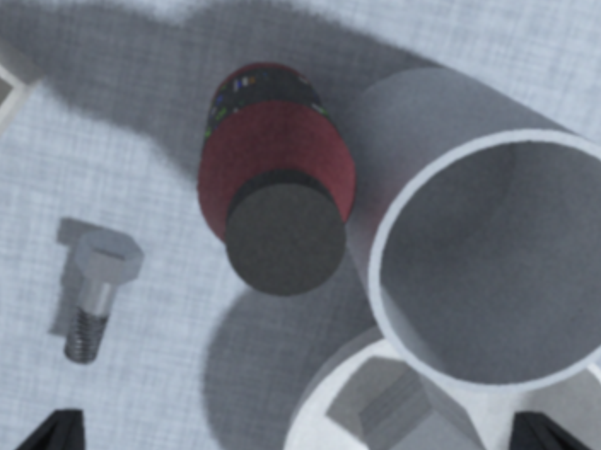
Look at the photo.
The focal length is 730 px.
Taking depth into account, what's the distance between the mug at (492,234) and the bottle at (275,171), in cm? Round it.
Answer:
about 16cm
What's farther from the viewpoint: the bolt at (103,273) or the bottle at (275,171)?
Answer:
the bolt
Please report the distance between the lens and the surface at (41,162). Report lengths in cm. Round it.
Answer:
about 31cm
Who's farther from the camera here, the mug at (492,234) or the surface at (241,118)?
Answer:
the mug at (492,234)
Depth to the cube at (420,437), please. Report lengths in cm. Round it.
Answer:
about 32cm
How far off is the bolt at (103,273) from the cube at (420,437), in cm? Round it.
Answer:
about 15cm
